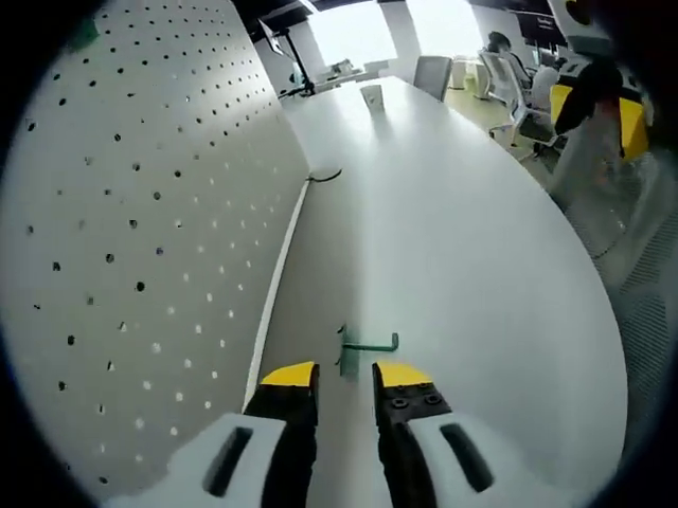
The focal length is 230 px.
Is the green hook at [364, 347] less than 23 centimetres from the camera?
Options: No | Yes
Yes
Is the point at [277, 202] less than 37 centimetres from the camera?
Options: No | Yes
Yes
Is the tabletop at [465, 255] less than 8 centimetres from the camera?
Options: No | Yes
No
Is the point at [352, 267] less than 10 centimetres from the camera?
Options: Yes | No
No
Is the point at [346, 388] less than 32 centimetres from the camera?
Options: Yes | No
Yes
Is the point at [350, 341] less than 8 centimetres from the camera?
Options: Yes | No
No
